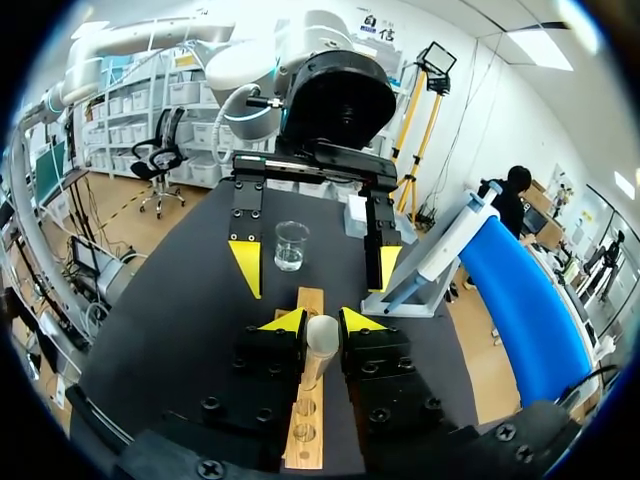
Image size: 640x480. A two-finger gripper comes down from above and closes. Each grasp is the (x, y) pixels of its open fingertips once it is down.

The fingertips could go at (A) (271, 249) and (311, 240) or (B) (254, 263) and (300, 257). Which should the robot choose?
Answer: A

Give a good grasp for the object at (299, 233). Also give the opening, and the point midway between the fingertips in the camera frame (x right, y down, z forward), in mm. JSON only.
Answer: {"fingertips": [[269, 239], [311, 245]], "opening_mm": 84, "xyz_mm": [-66, 17, 411]}

